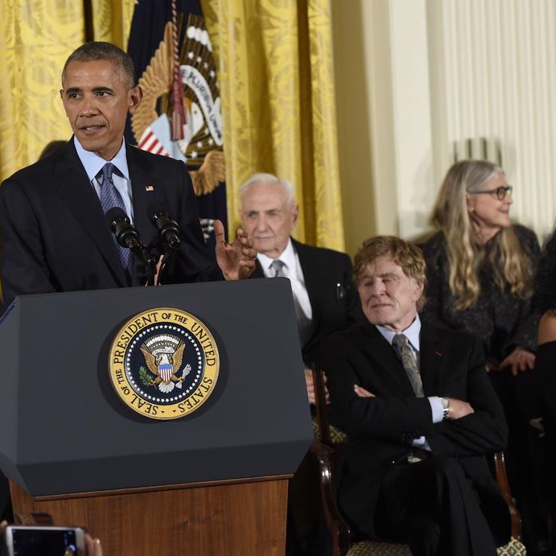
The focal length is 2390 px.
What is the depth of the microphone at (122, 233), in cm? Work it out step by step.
Opposite edges: (110, 208), (138, 254)
Physical size across the line of sight ≈ 11.4 cm
Size in pixels = √((138 − 110)² + (254 − 208)²) = 54 px
Distance from the camera = focal length × physical size ÷ size in pixels = 2390 × 11.4 ÷ 54 = 504.6 cm
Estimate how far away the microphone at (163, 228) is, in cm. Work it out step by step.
Opposite edges: (161, 204), (167, 253)
Physical size across the line of sight ≈ 10.8 cm
Size in pixels = √((167 − 161)² + (253 − 204)²) = 49 px
Distance from the camera = focal length × physical size ÷ size in pixels = 2390 × 10.8 ÷ 49 = 526.8 cm
